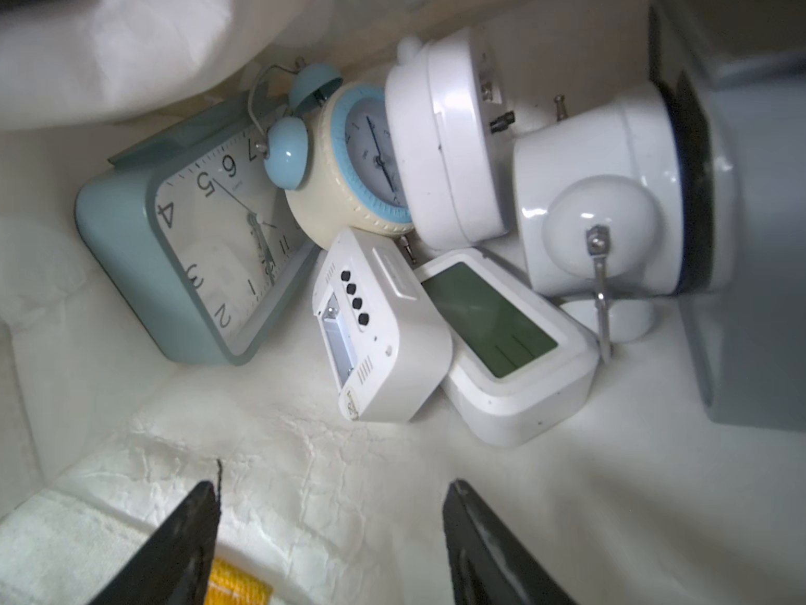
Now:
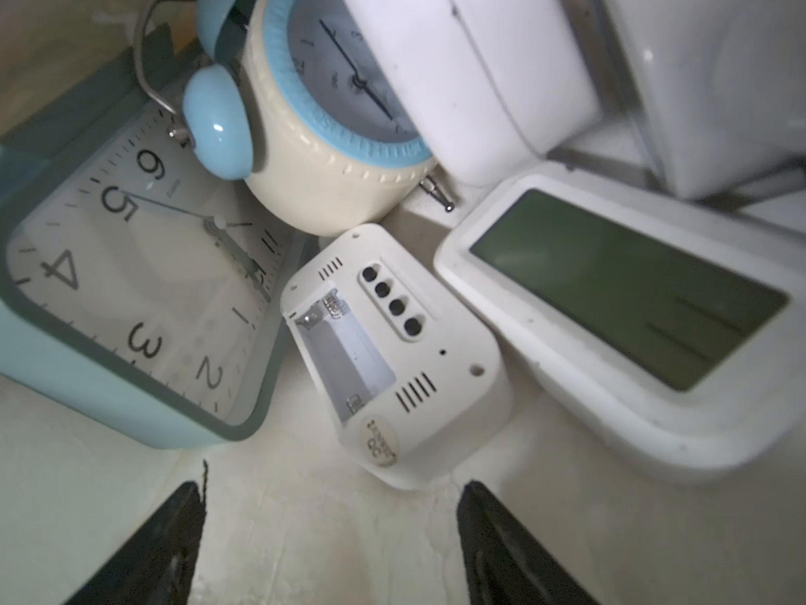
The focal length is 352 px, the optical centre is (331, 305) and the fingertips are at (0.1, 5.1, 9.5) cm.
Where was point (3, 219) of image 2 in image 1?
[161, 173]
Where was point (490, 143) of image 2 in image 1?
[443, 224]
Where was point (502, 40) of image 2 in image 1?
[460, 173]
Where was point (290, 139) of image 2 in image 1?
[328, 178]
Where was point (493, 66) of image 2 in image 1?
[452, 183]
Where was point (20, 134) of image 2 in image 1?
[177, 129]
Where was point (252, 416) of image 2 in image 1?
[244, 354]
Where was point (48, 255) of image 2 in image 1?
[162, 201]
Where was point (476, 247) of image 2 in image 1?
[424, 284]
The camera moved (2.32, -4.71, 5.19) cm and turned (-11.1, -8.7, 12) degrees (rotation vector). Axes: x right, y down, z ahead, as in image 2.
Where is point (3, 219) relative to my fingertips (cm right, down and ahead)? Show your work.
Match in image 1: (161, 173)
Lens distortion: small
Corrected for the turn = (161, 173) rotated by (11.1, 8.7, -12) degrees = (181, 136)
Shift in x = 181 − 3 = 178 px
Pixels from centre = 181 − 331 = -150 px
Depth = (focal length × move right − pixels from centre × move ahead) / shift = (352 × 2.32 − (-150) × 5.19) / 178 = (816.64 − (-778.5)) / 178 = 1595.14 / 178 = 9.0 cm
Right of the camera ≈ -8.4 cm
Down from the camera ≈ -2.0 cm
Offset = (right, down, depth) − fingertips = (-8.4, -2.0, 9.0) − (0.1, 5.1, 9.5) = (-8.5, -7.1, -0.5) cm
Between the fingers? no
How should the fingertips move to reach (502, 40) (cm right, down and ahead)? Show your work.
Match in image 1: (460, 173)
Lens distortion: small, but non-square pixels can throw off triangulation
Estimated depth ≈ 7.8 cm
Right of the camera ≈ 3.8 cm
Down from the camera ≈ -5.5 cm
Offset = (right, down, depth) − fingertips = (3.8, -5.5, 7.8) − (0.1, 5.1, 9.5) = (3.7, -10.6, -1.7) cm
Between the fingers? no
